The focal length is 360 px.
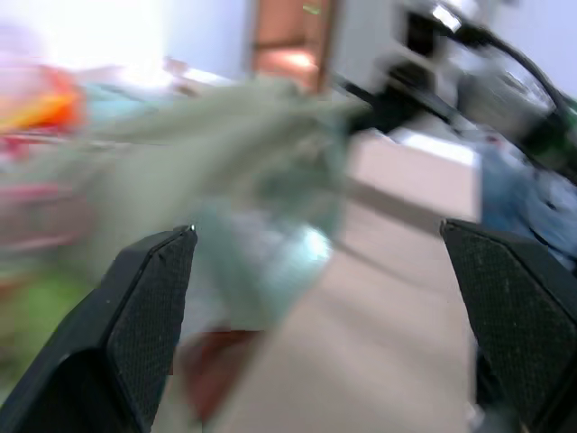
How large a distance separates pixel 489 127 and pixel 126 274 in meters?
0.338

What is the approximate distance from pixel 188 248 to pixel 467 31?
0.879 ft

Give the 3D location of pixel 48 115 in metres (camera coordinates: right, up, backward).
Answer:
(-0.246, 0.105, -0.357)

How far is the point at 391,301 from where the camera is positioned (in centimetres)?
30.1

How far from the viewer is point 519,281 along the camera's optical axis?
0.226 ft

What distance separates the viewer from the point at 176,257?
8.7 cm

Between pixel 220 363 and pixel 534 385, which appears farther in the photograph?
pixel 220 363

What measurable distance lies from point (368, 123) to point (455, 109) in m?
0.076

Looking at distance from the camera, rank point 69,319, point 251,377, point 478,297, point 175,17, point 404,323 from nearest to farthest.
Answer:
point 69,319
point 478,297
point 251,377
point 404,323
point 175,17

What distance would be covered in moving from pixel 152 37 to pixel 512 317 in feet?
3.099

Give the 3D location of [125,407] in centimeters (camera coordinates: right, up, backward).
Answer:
(-2.8, -3.3, -6.1)

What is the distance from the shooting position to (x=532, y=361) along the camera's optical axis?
65 mm

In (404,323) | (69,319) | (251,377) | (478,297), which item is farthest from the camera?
(404,323)

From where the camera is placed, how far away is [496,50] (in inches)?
11.06

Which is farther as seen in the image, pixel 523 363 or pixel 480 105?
pixel 480 105

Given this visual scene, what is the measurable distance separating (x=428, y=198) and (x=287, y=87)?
29.7cm

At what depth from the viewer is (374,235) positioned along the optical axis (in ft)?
1.238

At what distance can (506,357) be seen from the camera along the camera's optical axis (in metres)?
0.073

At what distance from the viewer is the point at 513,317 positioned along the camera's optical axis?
7.0cm

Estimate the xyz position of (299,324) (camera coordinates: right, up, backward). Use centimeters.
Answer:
(0.8, -8.0, -26.7)

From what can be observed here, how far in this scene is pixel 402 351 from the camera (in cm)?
25.9

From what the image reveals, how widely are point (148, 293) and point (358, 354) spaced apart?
0.215 m
